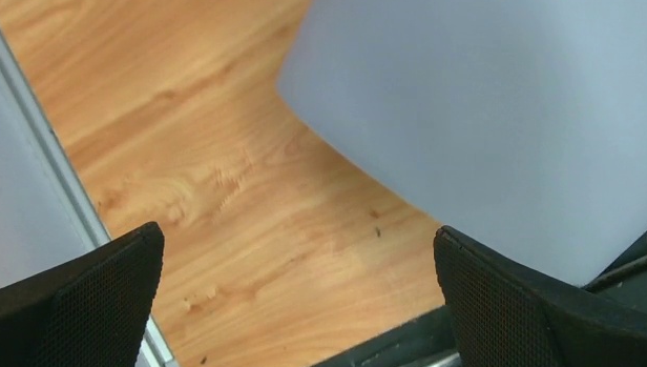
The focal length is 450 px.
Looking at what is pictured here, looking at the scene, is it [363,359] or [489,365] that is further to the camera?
[363,359]

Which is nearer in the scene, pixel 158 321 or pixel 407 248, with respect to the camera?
pixel 407 248

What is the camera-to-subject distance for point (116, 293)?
109mm

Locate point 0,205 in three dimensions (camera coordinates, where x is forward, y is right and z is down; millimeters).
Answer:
(380, -284, 19)

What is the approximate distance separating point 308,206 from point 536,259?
18.9 centimetres

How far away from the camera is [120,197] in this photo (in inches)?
15.40

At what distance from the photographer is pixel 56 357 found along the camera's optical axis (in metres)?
0.082

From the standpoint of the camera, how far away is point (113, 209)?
0.393 meters

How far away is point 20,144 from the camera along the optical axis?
43.6 centimetres

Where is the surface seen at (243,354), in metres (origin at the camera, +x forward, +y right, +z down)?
(0.387, -0.069, 0.147)

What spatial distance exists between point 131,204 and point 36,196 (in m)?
0.116

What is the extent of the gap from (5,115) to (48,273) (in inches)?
17.41

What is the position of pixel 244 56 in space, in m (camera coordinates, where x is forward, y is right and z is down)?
(0.364, -0.065, -0.103)

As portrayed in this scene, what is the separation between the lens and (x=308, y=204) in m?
0.368

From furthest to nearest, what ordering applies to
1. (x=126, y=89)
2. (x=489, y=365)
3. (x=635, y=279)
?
(x=126, y=89), (x=635, y=279), (x=489, y=365)

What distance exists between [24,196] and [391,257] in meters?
0.342

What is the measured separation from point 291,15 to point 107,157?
201 millimetres

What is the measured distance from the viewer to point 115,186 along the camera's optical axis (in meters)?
0.391

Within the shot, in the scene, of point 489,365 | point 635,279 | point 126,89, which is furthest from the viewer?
point 126,89

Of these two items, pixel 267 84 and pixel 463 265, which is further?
pixel 267 84

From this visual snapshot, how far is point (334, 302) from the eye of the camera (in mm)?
372

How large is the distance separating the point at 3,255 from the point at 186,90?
0.204 metres

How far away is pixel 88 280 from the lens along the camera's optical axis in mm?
95
